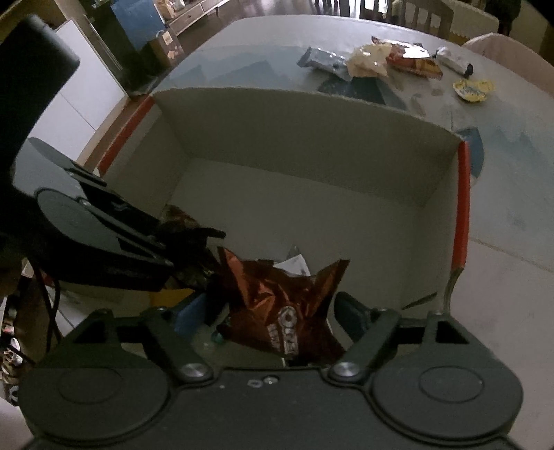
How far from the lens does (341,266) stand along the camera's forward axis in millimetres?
136

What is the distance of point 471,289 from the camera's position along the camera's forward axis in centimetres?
18.7

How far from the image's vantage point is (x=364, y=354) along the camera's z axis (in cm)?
6.3

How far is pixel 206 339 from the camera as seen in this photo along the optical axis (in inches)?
8.22

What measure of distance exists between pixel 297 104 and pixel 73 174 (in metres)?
0.171

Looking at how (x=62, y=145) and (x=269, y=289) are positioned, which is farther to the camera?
(x=62, y=145)

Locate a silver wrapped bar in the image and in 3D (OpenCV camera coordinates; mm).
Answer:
(451, 60), at (311, -302, 285)

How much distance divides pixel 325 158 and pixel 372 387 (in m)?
0.198

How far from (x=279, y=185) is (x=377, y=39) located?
339mm

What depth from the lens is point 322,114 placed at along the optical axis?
173 millimetres

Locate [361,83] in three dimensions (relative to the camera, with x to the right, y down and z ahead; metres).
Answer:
(0.127, -0.214, 0.305)

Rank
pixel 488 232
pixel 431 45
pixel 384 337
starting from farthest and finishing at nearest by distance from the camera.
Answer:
pixel 431 45 → pixel 488 232 → pixel 384 337

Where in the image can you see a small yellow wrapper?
(473, 89)

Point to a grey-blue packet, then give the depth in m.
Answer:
(322, 60), 0.310 m

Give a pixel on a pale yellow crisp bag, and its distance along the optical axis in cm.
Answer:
(369, 60), 27.8 cm

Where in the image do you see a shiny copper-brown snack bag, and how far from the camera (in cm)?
(287,304), 13.6 cm

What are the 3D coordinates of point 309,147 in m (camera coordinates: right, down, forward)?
(0.033, -0.075, 0.213)

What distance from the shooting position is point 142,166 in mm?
228

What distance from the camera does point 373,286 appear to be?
20.7 centimetres

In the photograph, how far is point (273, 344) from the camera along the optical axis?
0.457 ft

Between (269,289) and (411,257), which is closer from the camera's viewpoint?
(269,289)

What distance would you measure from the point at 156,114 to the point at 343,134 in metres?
0.181
